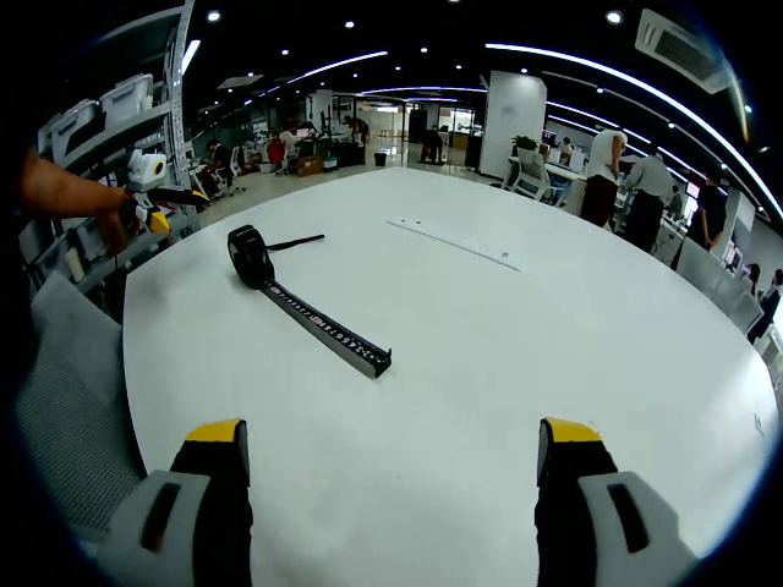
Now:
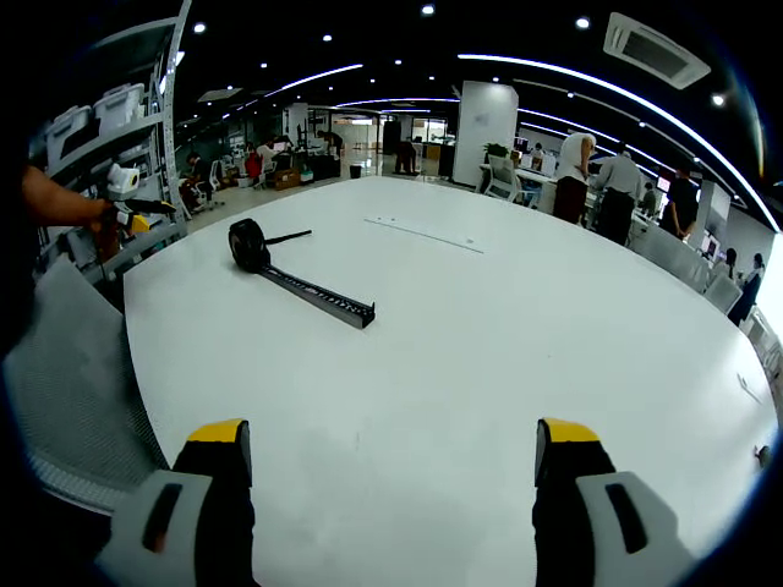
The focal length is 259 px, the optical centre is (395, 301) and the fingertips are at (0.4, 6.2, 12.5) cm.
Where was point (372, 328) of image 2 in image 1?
[386, 376]
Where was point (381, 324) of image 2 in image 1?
[396, 372]
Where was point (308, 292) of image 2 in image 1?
[314, 323]
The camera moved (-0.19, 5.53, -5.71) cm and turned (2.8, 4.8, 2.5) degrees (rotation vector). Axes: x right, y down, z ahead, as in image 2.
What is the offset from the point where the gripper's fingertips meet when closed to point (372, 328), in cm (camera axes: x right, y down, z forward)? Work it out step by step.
In image 1: (386, 376)
Lens distortion: small
Without the rotation = (386, 376) rotated by (-2.8, -4.8, -2.5) degrees = (367, 391)
Shift in y = 391 - 328 = 63 px
Pixels from centre = 391 - 301 = 90 px
Depth = (focal length * move down - pixels from centre * move ahead) / shift = (259 * 5.53 - 90 * (-5.71)) / 63 = (1432.27 - (-513.9)) / 63 = 1946.17 / 63 = 30.9 cm
Right of the camera = (x - centre x) * depth / focal length = (372 - 395) * 30.9 / 259 = -2.7 cm
Down from the camera = (y - centre y) * depth / focal length = (328 - 301) * 30.9 / 259 = 3.2 cm
From the fingertips = (right, down, depth) - fingertips = (-2.7, 3.2, 30.9) - (0.4, 6.2, 12.5) = (-3.1, -3.0, 18.4) cm
Would the fingertips close on that exact spot? no
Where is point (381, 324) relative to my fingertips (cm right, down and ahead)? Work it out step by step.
In image 1: (396, 372)
Lens distortion: small
Without the rotation = (396, 372) rotated by (-2.8, -4.8, -2.5) degrees = (378, 386)
Shift in y = 386 - 324 = 62 px
Pixels from centre = 386 - 301 = 85 px
Depth = (focal length * move down - pixels from centre * move ahead) / shift = (259 * 5.53 - 85 * (-5.71)) / 62 = (1432.27 - (-485.35)) / 62 = 1917.62 / 62 = 30.9 cm
Right of the camera = (x - centre x) * depth / focal length = (381 - 395) * 30.9 / 259 = -1.7 cm
Down from the camera = (y - centre y) * depth / focal length = (324 - 301) * 30.9 / 259 = 2.7 cm
From the fingertips = (right, down, depth) - fingertips = (-1.7, 2.7, 30.9) - (0.4, 6.2, 12.5) = (-2.1, -3.5, 18.4) cm
Would the fingertips close on that exact spot? no
